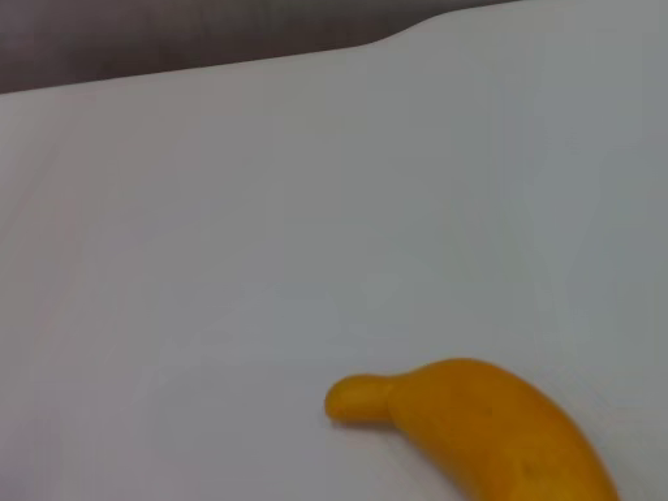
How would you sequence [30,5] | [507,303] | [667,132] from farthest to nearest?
[30,5] > [667,132] > [507,303]

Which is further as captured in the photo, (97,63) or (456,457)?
(97,63)

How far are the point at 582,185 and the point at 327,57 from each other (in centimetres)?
18.2

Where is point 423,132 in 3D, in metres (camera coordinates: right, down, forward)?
(0.045, -0.059, 0.392)

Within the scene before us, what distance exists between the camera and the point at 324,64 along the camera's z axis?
45.4 cm

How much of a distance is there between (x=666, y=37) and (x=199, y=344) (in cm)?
27.6

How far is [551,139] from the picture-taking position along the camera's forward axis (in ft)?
1.197

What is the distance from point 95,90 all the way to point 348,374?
0.960ft

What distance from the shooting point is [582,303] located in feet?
0.963

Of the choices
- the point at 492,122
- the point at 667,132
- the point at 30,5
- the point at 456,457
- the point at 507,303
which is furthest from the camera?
the point at 30,5

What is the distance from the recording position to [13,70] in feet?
1.825

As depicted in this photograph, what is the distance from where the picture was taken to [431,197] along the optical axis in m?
0.357

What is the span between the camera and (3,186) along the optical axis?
1.478ft

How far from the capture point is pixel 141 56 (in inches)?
20.70

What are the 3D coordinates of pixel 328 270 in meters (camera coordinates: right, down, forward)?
(-0.002, 0.008, 0.340)

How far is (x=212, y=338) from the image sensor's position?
32.8 centimetres

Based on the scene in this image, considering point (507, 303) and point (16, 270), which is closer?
point (507, 303)

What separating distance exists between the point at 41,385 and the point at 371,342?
0.140 metres

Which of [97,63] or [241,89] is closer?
[241,89]

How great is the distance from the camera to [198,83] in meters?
0.476

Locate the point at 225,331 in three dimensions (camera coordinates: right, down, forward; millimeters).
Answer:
(-45, 34, 329)

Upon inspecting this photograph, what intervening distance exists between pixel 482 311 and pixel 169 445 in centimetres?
12.8

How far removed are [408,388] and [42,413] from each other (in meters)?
0.157
